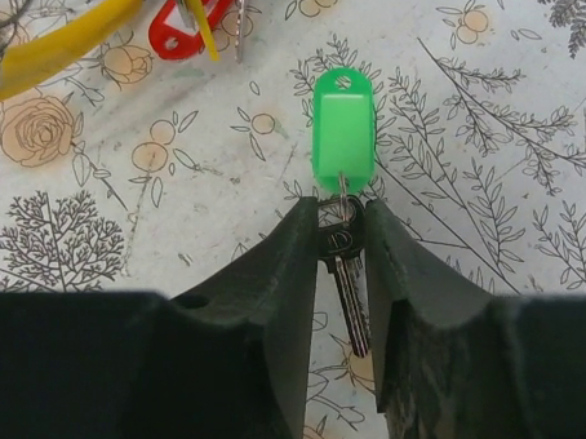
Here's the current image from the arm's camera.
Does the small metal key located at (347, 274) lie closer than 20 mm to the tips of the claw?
no

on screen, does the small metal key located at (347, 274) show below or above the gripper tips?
below

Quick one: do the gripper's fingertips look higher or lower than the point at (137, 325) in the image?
higher

